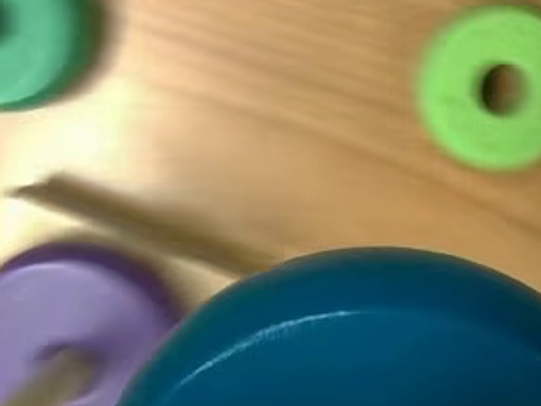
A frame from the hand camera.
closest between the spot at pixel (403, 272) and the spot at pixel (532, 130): the spot at pixel (403, 272)
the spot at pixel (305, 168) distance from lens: 25.3 centimetres
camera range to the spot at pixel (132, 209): 26.7 centimetres
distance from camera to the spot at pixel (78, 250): 23.7 centimetres
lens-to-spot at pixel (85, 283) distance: 23.1 centimetres
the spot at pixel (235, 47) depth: 24.8 centimetres
